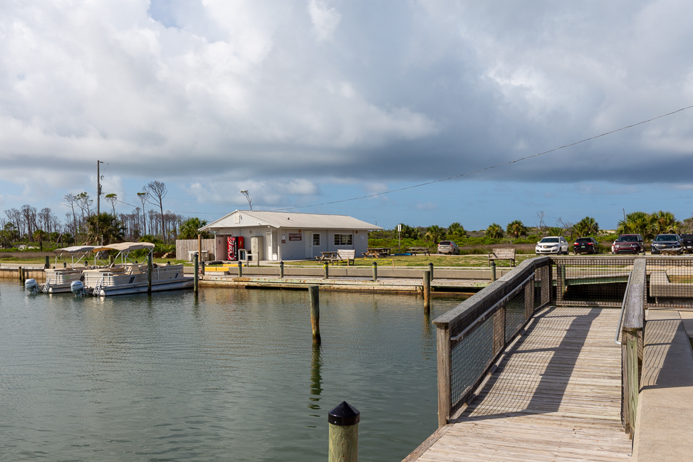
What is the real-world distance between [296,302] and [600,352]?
19.2 m

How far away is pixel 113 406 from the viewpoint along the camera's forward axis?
1044 cm

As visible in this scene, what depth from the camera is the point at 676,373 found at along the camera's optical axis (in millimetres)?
6410

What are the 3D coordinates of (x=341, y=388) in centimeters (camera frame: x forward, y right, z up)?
(1139, -11, -342)

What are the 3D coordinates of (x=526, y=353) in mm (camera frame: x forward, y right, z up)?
(8389, 2870, -1956)

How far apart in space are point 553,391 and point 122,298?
29.2 meters

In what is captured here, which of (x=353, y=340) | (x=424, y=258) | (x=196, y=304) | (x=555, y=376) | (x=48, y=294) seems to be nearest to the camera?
(x=555, y=376)

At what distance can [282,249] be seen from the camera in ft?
140

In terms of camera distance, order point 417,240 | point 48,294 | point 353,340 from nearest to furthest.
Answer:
point 353,340 → point 48,294 → point 417,240

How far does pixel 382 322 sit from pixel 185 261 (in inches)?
1254

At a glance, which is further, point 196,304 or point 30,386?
point 196,304

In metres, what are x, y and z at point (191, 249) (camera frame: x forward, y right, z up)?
(48.73, -14.42, -1.74)

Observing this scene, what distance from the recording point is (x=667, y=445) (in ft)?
13.6

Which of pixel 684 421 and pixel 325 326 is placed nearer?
pixel 684 421

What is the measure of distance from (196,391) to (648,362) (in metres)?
8.55

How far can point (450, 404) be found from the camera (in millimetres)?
5838

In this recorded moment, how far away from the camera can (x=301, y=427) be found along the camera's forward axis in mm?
9069

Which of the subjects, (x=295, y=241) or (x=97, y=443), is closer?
(x=97, y=443)

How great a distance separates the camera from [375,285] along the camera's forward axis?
27.5 metres

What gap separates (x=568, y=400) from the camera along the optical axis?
6.30m

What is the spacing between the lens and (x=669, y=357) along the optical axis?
725 cm

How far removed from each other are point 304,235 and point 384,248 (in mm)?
10440

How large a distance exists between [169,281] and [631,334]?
1278 inches
